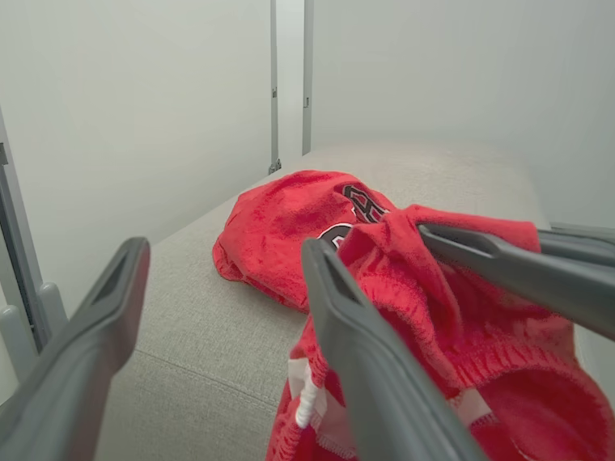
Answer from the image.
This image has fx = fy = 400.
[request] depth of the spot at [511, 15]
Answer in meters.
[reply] 1.133
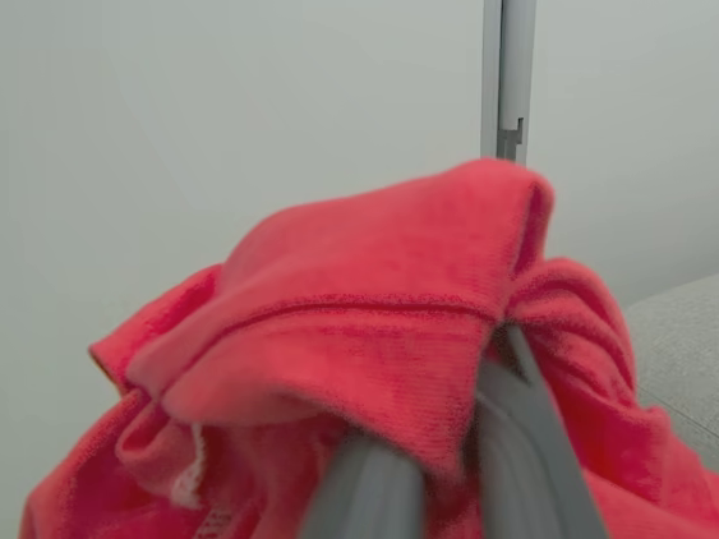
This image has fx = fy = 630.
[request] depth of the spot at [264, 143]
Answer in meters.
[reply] 0.641
